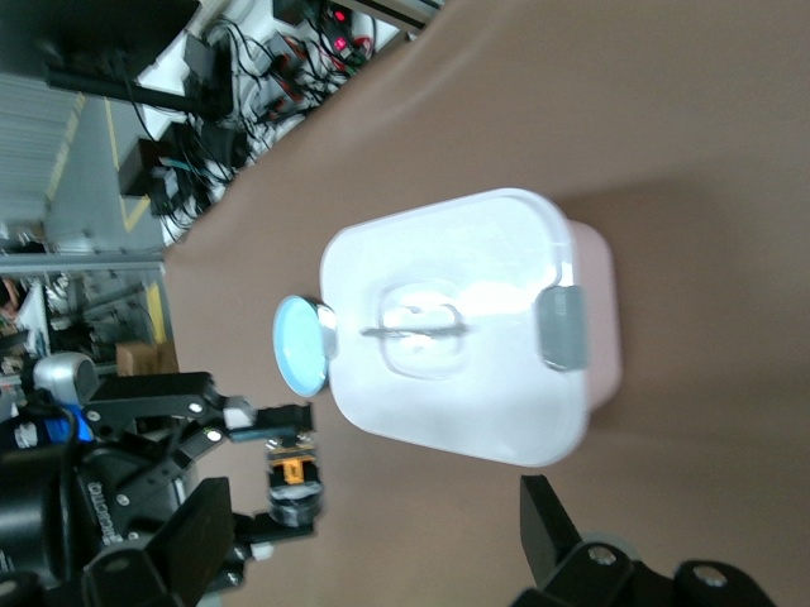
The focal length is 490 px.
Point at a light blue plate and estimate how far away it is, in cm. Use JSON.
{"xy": [299, 348], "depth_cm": 92.5}
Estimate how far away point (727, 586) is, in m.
0.09
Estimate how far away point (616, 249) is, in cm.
49.2
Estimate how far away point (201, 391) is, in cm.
31.7
